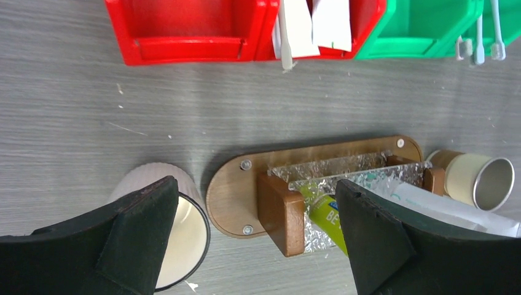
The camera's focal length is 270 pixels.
Distance between end-effector fingertips and the toothbrush near <498, 46>?
a: 11.5 cm
b: 21.5 cm
c: 40.1 cm
c: 40.1 cm
